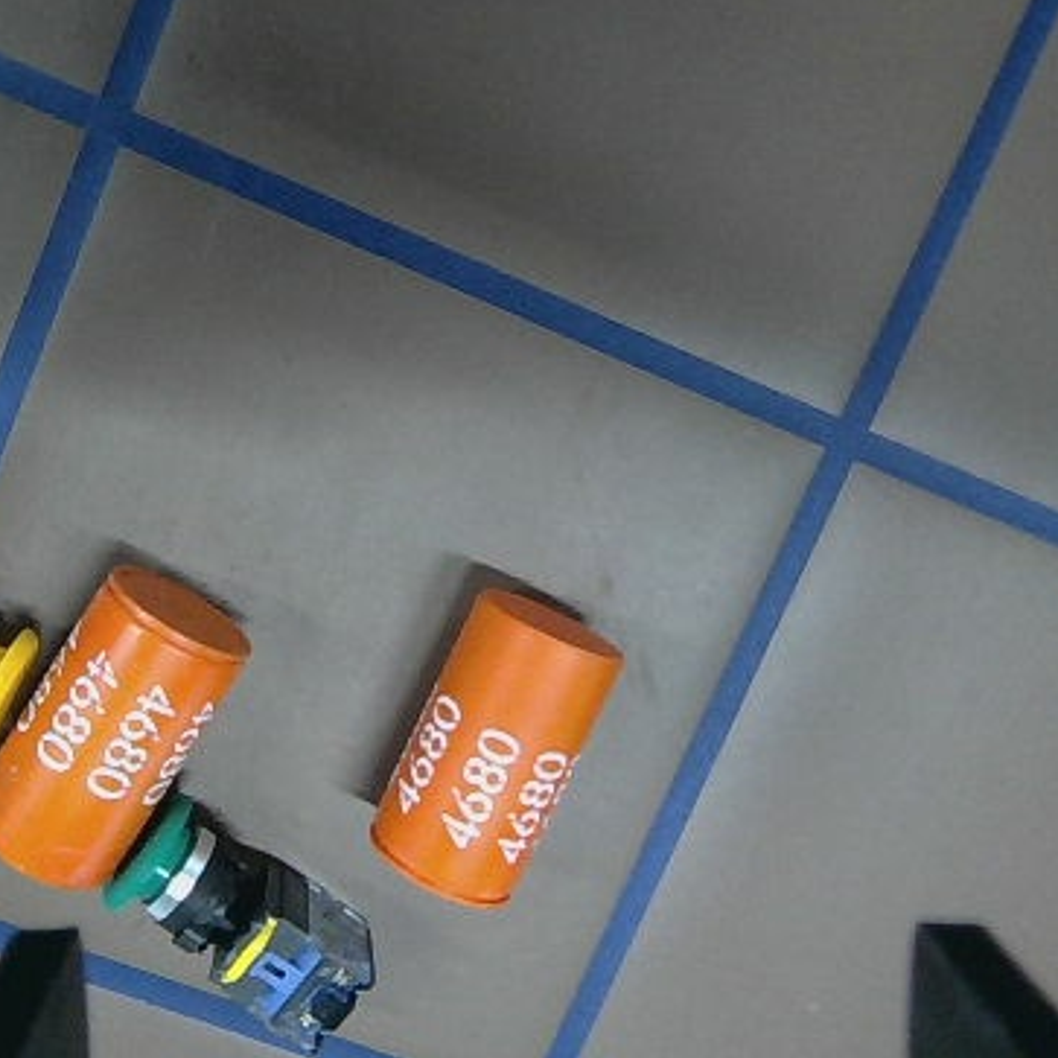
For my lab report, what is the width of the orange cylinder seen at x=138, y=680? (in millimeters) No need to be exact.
About 44 mm, judging by the image.
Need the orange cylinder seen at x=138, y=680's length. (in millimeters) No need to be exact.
It measures roughly 87 mm.
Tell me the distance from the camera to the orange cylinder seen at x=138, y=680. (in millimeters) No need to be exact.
361 mm, roughly.
